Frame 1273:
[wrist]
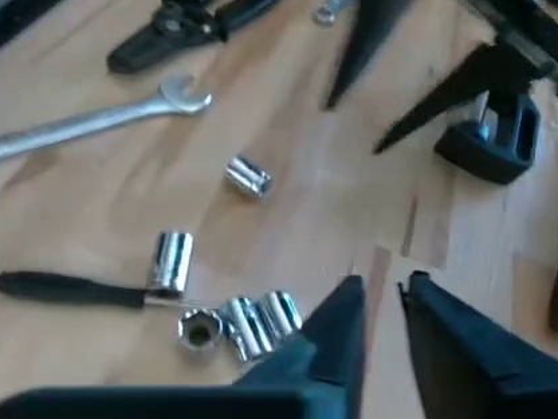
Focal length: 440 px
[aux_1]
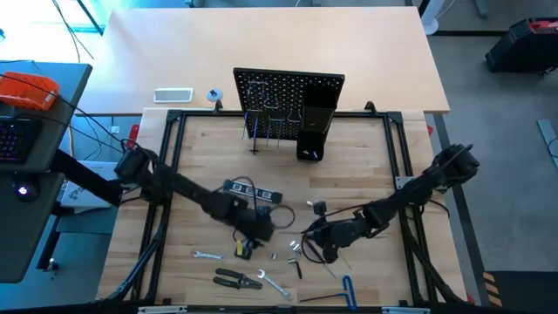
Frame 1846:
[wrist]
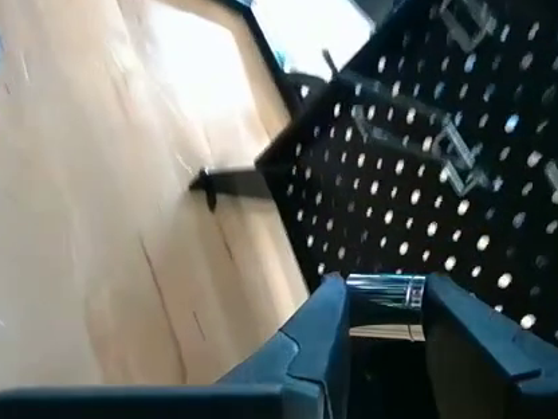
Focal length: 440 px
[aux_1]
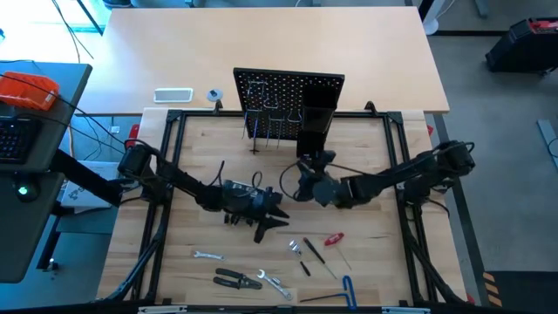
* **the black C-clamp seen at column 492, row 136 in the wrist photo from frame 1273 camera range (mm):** 277
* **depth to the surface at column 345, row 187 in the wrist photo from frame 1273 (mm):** 257
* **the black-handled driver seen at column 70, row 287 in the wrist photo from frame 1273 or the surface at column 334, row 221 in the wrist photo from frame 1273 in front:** black-handled driver seen at column 70, row 287 in the wrist photo from frame 1273
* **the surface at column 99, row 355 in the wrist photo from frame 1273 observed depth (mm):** 187
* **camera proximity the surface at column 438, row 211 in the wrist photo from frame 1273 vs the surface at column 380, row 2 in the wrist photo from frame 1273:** surface at column 380, row 2 in the wrist photo from frame 1273
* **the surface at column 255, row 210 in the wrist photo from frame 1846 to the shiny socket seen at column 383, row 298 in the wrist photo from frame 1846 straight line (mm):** 296
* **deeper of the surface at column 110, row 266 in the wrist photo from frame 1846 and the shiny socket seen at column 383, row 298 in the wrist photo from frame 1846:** surface at column 110, row 266 in the wrist photo from frame 1846
